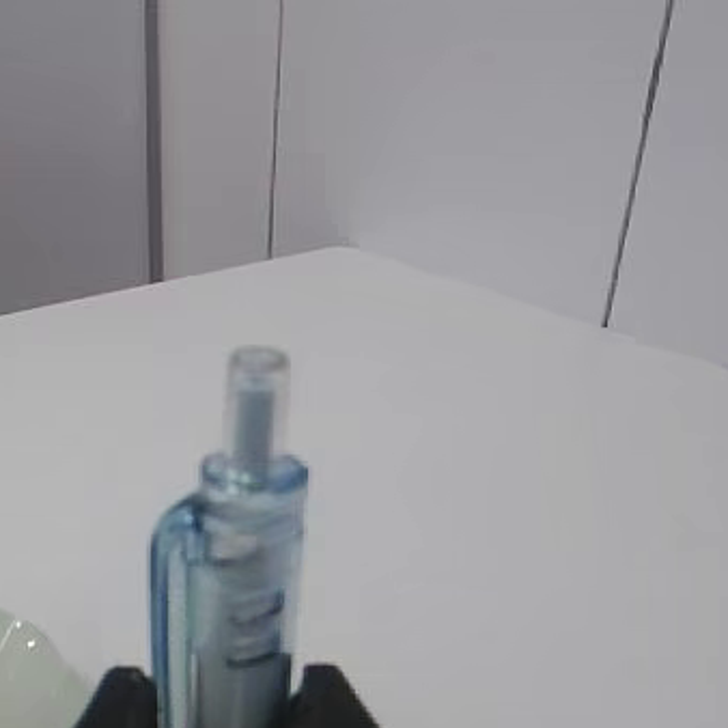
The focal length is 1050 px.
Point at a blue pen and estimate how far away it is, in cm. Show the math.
Position in the image: (229, 548)
Edge pixels: (157, 685), (286, 695)
Apparent span = sqrt((286 - 157)^2 + (695 - 685)^2) = 129 px
Real span ≈ 1.3 cm
Distance = focal length * real span / apparent span = 1050 * 1.3 / 129 = 10.6 cm
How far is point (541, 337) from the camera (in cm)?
83.9
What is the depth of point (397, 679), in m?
0.46
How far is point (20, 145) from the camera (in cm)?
118.7
